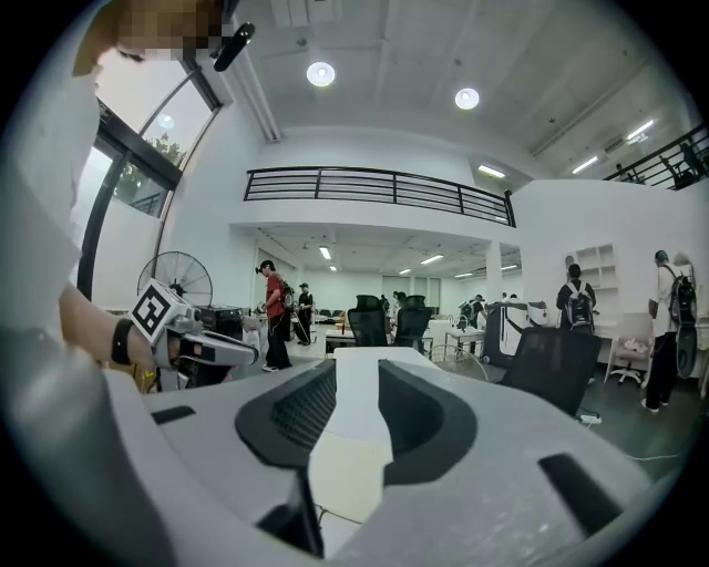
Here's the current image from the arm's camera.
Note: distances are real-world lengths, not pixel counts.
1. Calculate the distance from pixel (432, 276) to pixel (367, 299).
They're about 477.8 cm apart.
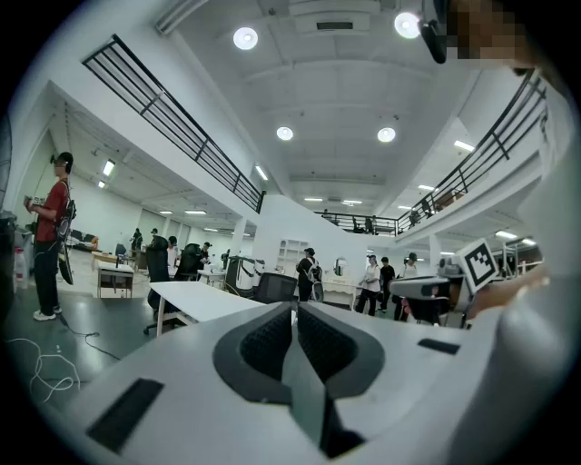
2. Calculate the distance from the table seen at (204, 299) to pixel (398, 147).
They're about 700.7 cm apart.
